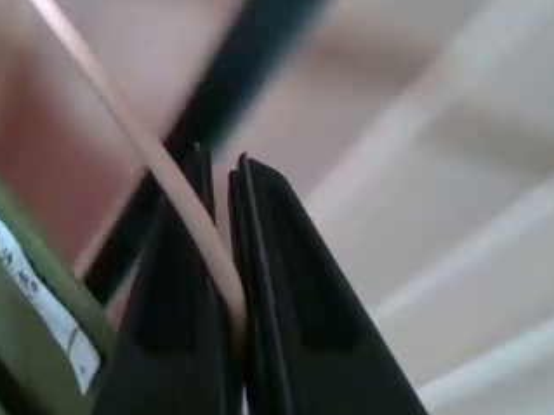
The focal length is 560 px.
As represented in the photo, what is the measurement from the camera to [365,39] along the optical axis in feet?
1.373

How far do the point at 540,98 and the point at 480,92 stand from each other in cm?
5.4

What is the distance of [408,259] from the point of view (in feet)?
2.318

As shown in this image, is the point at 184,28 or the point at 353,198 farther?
the point at 353,198

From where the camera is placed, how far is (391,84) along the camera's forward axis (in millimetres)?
464

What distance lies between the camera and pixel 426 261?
0.715 metres

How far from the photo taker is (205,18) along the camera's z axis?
1.238ft

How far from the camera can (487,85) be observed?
1.577 ft

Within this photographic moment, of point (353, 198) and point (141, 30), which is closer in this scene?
point (141, 30)

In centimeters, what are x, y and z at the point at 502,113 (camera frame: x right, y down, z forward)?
(18.8, -8.0, 51.2)

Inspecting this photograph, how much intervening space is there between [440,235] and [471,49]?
27.2 cm

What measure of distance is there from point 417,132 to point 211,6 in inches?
9.09

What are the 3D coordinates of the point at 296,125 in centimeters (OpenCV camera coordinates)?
(1.4, -6.8, 48.2)

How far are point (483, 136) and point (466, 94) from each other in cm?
6.1

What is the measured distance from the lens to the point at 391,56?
1.442 feet

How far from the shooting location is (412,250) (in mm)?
688

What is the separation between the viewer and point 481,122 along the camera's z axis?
1.694ft

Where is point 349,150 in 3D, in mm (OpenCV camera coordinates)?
(63, -51, 522)

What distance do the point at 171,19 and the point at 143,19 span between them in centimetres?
1.9

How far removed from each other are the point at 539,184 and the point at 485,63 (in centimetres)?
19.6
